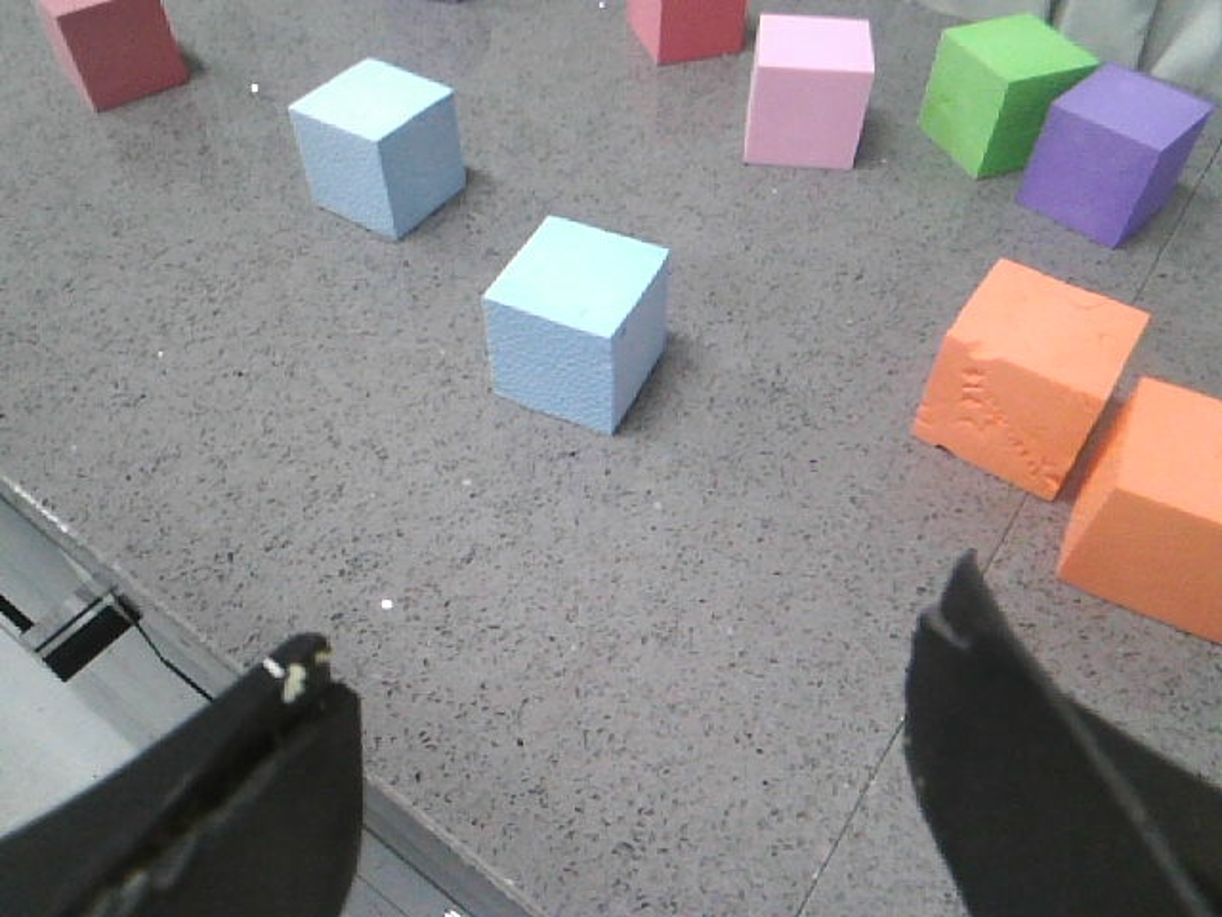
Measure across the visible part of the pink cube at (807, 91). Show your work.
True size ≈ 6.2 cm
Endpoints: (751, 87), (867, 96)
Size in the image = √((867 - 751)² + (96 - 87)²) = 116 px
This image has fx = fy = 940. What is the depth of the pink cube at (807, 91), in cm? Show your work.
Depth = focal length × true size / size in the image = 940 × 6.2 / 116 = 50.2 cm
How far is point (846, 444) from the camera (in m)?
0.410
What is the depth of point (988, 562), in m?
0.370
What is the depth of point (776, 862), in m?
0.297
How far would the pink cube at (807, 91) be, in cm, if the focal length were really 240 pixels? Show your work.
Depth = focal length × true size / size in the image = 240 × 6.2 / 116 = 12.8 cm
